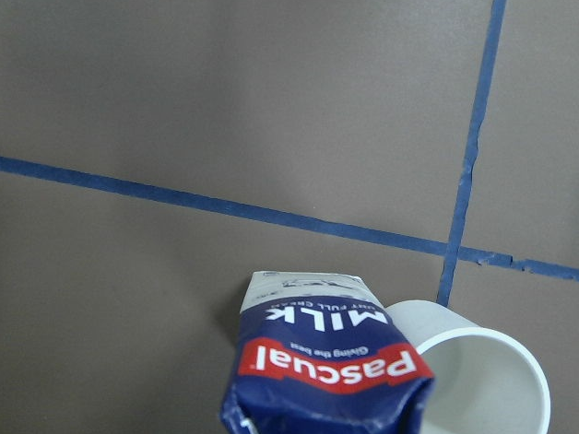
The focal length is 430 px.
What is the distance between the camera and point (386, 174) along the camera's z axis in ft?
1.015

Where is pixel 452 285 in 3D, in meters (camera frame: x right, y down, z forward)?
(0.121, 0.051, 0.318)

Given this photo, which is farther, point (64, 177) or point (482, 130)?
point (482, 130)

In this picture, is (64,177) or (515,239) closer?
(64,177)

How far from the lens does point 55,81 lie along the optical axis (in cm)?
28.5

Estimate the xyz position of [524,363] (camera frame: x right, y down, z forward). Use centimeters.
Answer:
(12.7, 8.0, 23.1)

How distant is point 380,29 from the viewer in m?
0.303

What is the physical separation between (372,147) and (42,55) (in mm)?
232

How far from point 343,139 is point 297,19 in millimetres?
89

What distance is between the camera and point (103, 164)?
29.1 cm

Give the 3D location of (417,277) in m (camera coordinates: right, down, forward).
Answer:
(0.094, 0.045, 0.315)

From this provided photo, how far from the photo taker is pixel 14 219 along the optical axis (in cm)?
28.8

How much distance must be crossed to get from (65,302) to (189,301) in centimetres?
8.3

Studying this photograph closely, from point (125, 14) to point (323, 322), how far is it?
0.243 meters

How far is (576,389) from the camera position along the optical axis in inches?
13.05

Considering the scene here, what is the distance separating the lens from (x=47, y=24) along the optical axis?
28.3 cm

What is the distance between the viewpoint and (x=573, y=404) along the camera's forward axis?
33.2 cm

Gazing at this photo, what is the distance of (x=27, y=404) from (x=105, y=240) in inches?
5.00

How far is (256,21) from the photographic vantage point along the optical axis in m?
0.296

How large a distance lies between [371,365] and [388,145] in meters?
0.191

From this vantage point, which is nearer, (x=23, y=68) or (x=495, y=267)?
(x=23, y=68)
